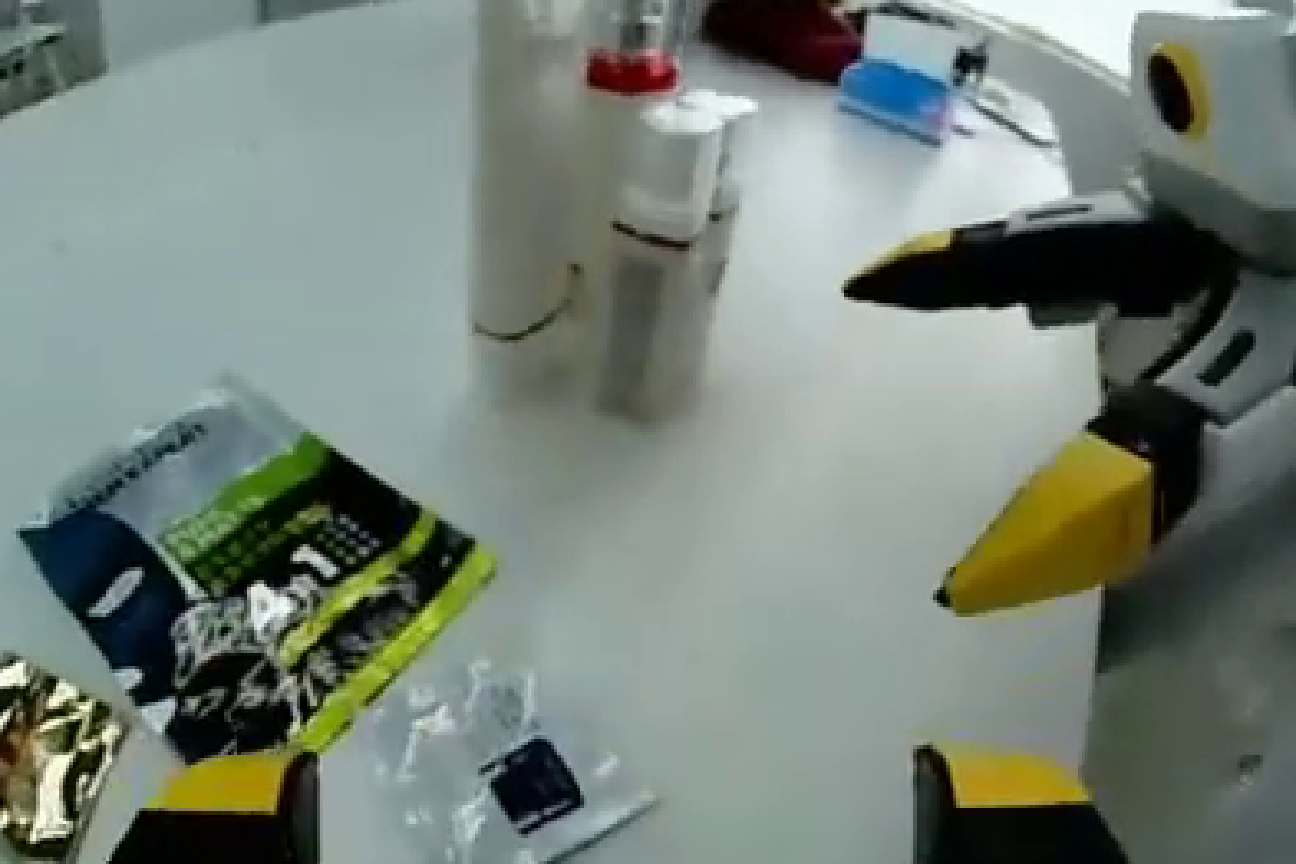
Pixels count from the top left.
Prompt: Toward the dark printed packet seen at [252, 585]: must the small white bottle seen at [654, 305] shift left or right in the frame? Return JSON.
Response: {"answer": "left"}

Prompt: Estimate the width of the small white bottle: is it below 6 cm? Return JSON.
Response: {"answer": true}

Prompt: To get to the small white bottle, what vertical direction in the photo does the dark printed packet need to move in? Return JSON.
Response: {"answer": "up"}

